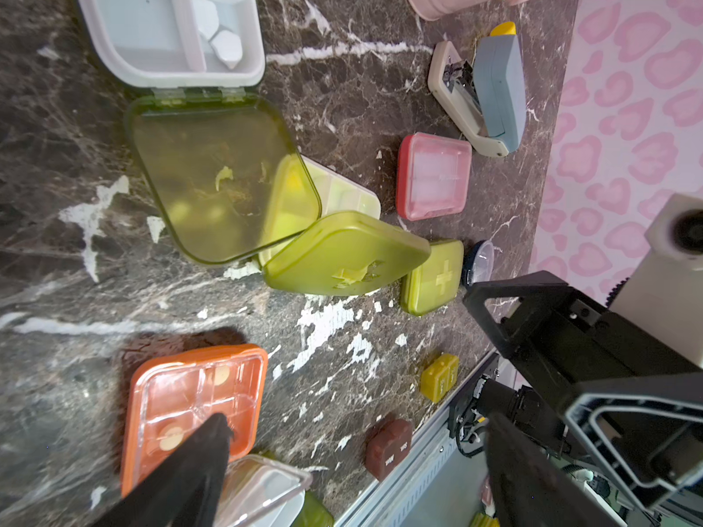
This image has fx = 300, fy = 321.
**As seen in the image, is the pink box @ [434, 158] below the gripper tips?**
no

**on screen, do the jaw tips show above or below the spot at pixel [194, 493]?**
above

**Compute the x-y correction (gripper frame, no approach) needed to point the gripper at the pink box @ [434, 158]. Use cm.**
right 6.9 cm, up 4.5 cm

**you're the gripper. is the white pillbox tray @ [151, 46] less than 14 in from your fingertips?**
yes

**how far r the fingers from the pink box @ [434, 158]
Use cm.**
about 22.3 cm

